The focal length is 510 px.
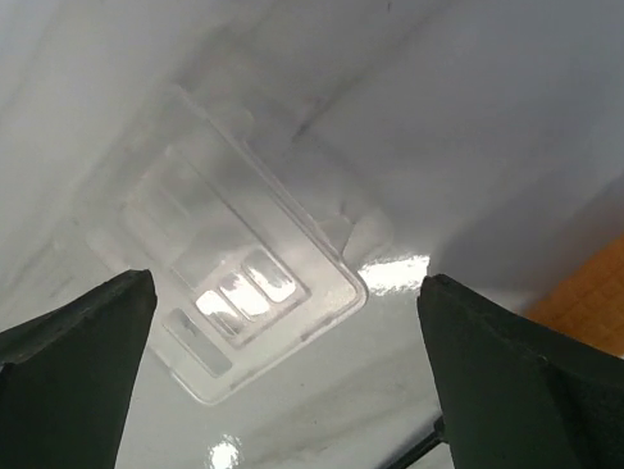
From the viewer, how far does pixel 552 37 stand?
0.389 feet

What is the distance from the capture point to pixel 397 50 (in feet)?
0.431

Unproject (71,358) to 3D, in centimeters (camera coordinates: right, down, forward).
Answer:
(-4.4, 2.3, 9.1)

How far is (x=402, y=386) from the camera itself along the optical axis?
176 mm

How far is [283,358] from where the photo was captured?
0.191 m

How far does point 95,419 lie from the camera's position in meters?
0.103

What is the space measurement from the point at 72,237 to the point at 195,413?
0.094m

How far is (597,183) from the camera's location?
12.9 cm

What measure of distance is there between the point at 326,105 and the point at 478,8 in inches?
1.83

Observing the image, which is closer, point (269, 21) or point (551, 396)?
point (551, 396)

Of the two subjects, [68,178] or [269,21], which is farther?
[68,178]

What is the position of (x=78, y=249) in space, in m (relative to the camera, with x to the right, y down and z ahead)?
(-0.097, 0.006, 0.206)

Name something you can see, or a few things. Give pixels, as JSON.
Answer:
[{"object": "clear lid", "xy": [222, 283]}]

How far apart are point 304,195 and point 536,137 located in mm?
68

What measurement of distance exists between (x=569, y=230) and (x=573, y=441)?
78 mm

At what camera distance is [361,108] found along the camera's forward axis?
14.1 cm

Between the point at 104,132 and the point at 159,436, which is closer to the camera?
the point at 104,132

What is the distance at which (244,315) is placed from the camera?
0.617 feet
